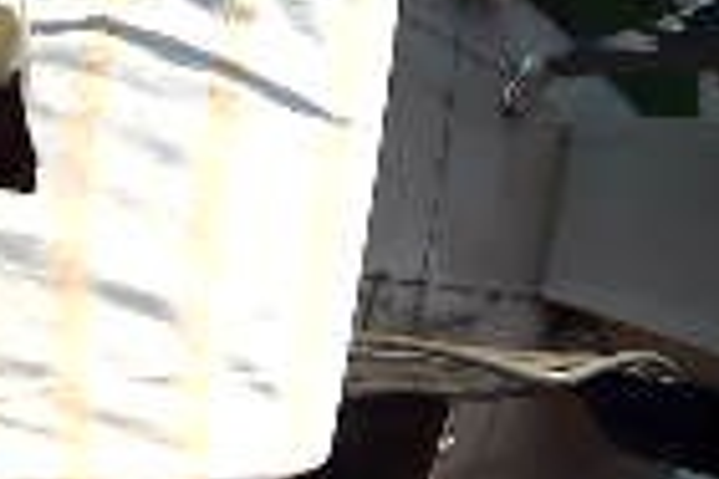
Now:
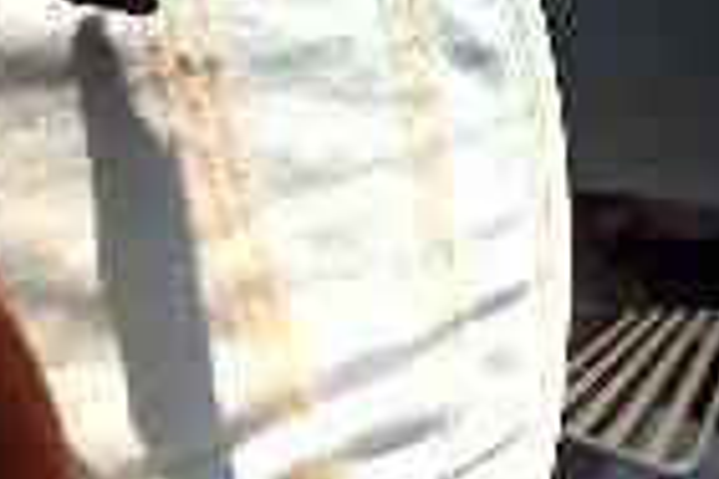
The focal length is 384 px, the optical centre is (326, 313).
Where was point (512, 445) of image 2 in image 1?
[295, 119]
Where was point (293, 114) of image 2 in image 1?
out of view
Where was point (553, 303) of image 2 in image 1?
[363, 29]
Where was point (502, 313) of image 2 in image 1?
out of view
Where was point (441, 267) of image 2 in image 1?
out of view
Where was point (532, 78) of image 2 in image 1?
out of view
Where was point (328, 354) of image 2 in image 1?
out of view
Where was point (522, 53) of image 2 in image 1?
out of view
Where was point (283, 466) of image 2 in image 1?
out of view
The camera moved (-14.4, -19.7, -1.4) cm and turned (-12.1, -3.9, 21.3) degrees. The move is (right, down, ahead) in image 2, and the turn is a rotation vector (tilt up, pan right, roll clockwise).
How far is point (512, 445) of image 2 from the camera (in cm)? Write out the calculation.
Match in image 1: (295, 119)
Lens distortion: too large to triangulate
Depth: about 18.1 cm
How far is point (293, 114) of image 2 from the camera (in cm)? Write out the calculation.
Match in image 1: out of view, so can't triangulate
Depth: about 8.6 cm
